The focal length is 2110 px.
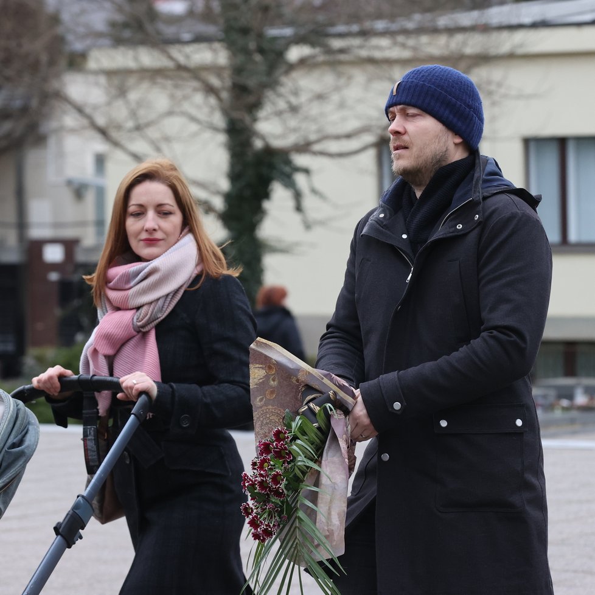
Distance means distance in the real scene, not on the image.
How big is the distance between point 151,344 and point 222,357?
0.86 feet

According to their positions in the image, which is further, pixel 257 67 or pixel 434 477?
pixel 257 67

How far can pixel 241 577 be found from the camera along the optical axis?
25.2 feet

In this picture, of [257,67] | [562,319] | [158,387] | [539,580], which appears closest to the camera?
[539,580]

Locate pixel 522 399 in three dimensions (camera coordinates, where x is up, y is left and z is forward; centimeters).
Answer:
(-28, -63, 588)

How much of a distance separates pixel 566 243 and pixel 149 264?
89.7ft

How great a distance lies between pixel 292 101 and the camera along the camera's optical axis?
2757 cm

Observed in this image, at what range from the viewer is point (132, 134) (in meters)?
28.5

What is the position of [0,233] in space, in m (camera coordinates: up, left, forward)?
(1.69, 7.91, 56.02)

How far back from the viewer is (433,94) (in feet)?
19.8

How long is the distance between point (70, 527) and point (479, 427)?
1204 mm

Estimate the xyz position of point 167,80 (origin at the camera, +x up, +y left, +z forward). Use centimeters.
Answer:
(290, 174, 2808)

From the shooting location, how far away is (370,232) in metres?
6.32

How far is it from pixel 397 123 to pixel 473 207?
0.38 metres

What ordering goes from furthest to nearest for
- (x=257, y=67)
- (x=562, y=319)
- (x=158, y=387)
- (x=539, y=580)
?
(x=562, y=319) → (x=257, y=67) → (x=158, y=387) → (x=539, y=580)

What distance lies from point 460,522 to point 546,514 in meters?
0.31

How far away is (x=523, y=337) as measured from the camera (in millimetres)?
5637

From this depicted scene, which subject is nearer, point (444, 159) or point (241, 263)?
point (444, 159)

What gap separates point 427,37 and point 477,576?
21.7m

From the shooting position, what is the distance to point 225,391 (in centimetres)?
749

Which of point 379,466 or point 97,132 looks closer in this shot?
point 379,466

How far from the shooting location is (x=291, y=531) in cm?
566

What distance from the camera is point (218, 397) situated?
7443mm
